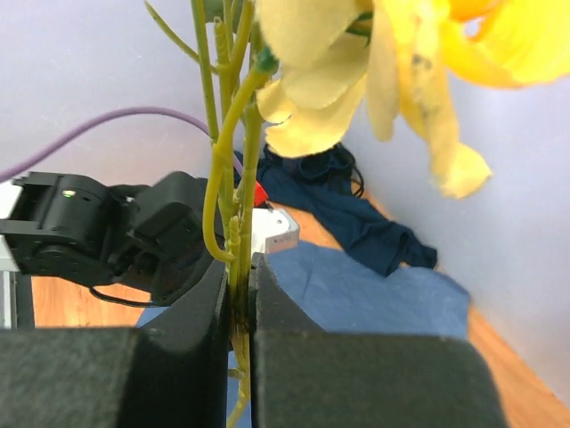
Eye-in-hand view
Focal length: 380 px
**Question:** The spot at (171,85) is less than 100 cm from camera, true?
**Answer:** yes

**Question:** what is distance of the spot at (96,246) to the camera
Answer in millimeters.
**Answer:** about 290 mm

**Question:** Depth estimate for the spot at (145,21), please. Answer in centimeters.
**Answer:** about 60.5 cm

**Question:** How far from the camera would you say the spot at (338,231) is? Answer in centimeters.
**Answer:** about 77.1 cm

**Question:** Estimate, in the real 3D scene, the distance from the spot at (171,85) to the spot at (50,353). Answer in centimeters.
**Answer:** about 73.9 cm

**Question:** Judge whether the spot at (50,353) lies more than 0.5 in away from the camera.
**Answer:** yes

